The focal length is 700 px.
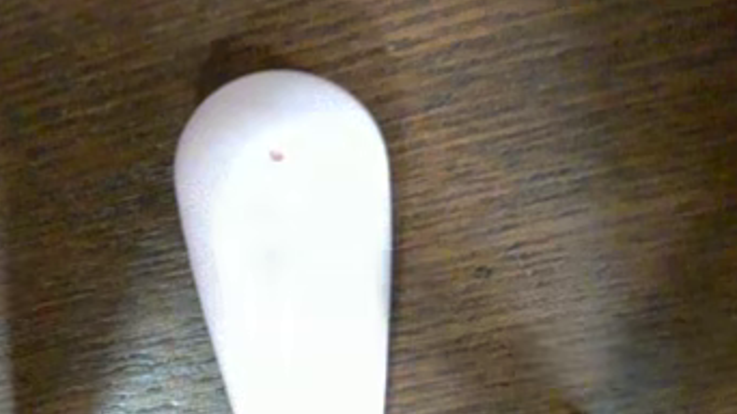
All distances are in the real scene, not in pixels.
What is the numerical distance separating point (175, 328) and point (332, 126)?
0.03m

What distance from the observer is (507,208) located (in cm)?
8.2

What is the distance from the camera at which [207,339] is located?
0.283 ft

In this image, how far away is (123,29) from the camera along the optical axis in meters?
0.07

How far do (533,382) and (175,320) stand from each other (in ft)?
0.15

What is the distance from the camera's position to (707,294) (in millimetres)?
88

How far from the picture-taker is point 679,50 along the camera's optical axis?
2.98 inches

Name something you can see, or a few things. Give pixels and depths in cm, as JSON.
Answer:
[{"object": "white utensil", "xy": [283, 270], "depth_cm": 8.0}]

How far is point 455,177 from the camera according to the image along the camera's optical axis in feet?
0.26

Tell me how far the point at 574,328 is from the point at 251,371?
41mm

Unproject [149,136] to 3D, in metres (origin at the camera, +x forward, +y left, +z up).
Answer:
(0.075, 0.024, 0.008)

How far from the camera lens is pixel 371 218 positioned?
0.08 m

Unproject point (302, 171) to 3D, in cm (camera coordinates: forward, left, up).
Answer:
(7.4, 0.7, 0.4)

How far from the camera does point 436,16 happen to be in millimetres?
72
